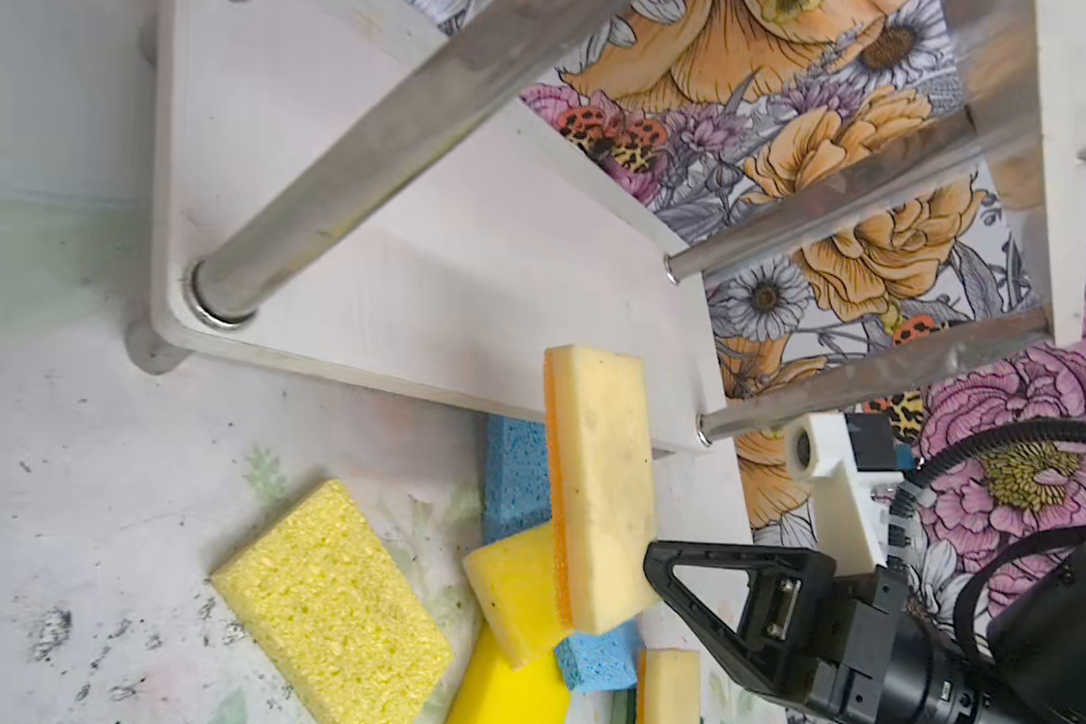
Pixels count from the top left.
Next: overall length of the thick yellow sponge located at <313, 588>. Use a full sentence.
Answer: The longest measurement of the thick yellow sponge located at <313, 588> is around 119 millimeters.
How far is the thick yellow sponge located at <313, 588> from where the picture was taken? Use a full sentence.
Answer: In this image, the depth of the thick yellow sponge located at <313, 588> is roughly 316 millimeters.
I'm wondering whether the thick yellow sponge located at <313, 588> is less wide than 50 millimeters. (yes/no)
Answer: No.
